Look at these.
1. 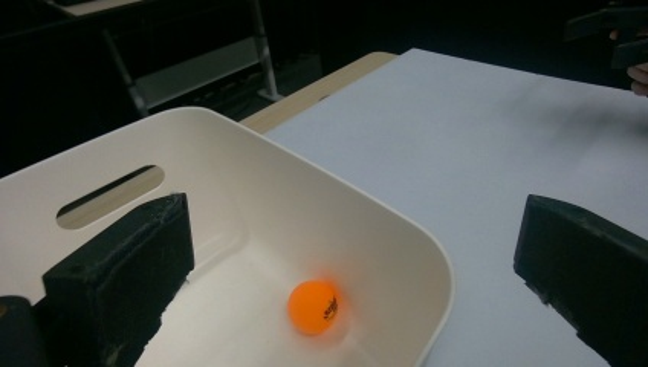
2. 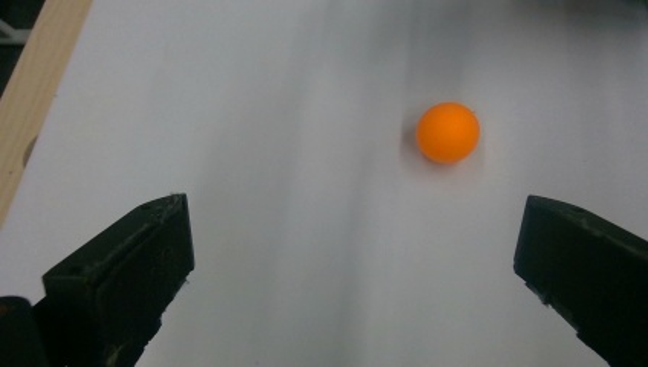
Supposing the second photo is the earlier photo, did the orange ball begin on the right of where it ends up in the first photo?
Yes.
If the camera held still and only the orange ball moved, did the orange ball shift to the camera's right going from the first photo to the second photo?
Yes.
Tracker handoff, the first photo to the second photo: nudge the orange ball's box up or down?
Up.
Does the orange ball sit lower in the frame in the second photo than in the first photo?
No.
